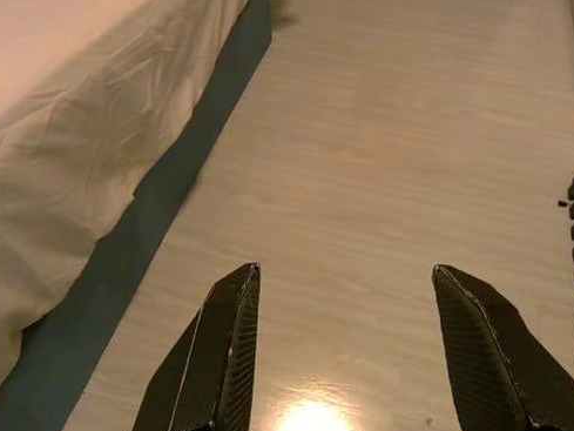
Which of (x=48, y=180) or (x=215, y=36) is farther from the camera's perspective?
(x=215, y=36)

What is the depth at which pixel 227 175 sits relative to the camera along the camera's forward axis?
3.419 feet

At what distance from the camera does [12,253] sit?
22.78 inches

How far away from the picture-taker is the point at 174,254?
0.930 m

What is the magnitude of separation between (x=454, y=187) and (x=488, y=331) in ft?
3.238

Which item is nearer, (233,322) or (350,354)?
(233,322)

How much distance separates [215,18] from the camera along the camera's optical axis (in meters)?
0.931

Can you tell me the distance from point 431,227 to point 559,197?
0.972ft

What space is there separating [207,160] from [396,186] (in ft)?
1.377

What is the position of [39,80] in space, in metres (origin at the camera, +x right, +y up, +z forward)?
(-0.309, 0.169, 0.608)

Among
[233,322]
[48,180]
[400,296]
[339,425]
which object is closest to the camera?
[233,322]

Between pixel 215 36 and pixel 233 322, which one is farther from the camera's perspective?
pixel 215 36

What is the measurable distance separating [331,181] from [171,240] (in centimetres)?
35.3

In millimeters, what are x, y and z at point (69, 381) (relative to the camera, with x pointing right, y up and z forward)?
(-345, -263, 770)

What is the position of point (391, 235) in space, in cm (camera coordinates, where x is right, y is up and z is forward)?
(20.7, -3.9, 94.0)

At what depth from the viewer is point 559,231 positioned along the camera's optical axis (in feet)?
3.071

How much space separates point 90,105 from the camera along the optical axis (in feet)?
2.164

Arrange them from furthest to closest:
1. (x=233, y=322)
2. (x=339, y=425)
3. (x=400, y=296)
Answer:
(x=400, y=296) > (x=339, y=425) > (x=233, y=322)

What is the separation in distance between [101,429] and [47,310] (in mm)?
237

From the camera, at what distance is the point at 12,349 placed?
0.619m

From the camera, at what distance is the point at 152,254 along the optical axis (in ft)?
3.037

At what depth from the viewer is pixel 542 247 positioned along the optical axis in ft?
3.003

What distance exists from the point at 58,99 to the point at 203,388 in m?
0.630
